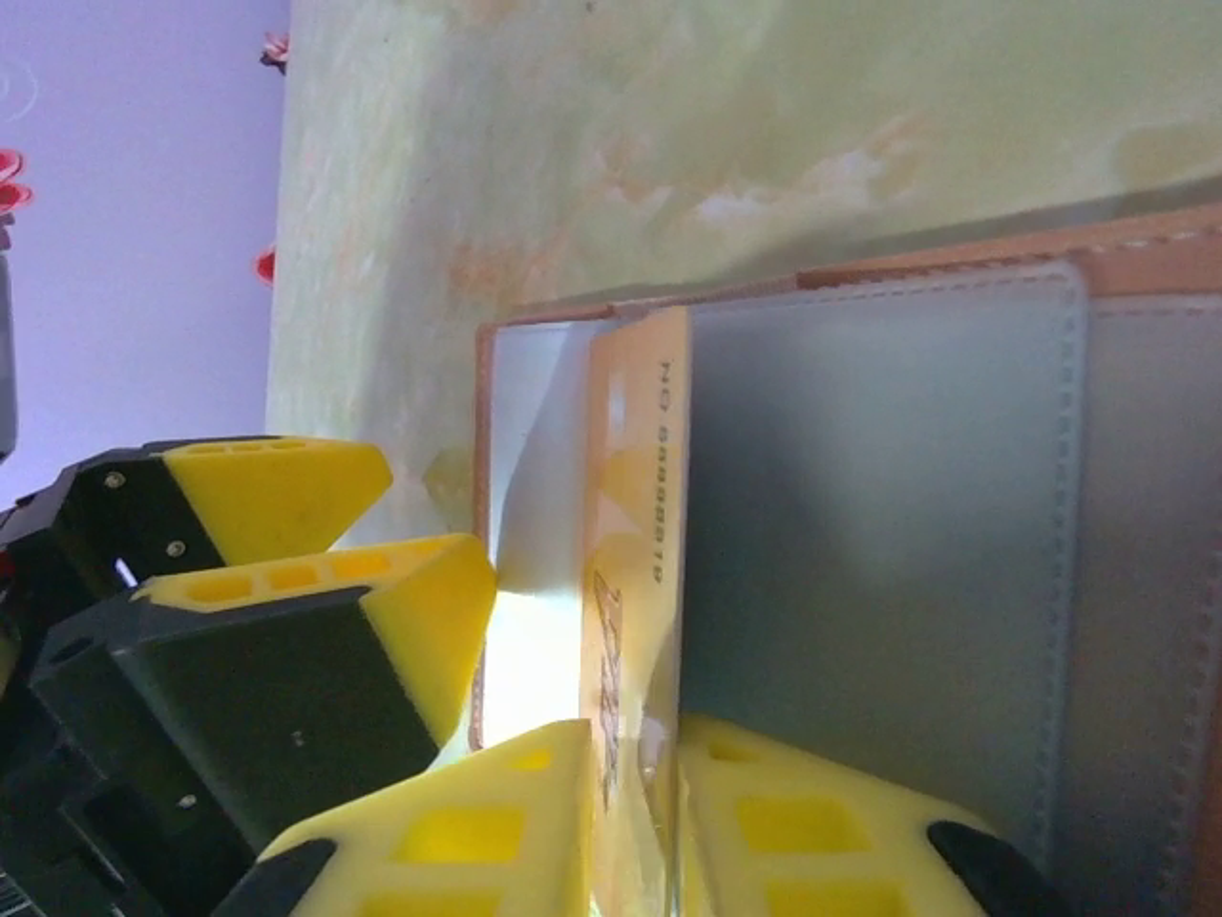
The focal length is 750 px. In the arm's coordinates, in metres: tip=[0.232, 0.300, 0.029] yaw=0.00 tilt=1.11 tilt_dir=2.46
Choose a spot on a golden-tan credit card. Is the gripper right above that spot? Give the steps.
Golden-tan credit card: pixel (640, 478)
Going straight down, the gripper lands at: (630, 751)
Offset right in the image ≈ 0.008 m
Offset up in the image ≈ 0.033 m
Image right, in the arm's axes = (cos(yaw), sin(yaw)) = (cos(0.00), sin(0.00)) = (1.000, 0.000)
Image up, in the arm's axes = (-sin(yaw), cos(yaw)) = (0.000, 1.000)
Move = offset right · image right + offset up · image up = 0.008 · (1.000, 0.000) + 0.033 · (0.000, 1.000) = (0.008, 0.033) m
New position = tip + move = (0.232, 0.300) + (0.008, 0.033) = (0.240, 0.333) m
Length of the move = √(0.008² + 0.033²) = 0.034 m
Lined up (within 0.02 m)? 0.034 ≥ 0.02, so no
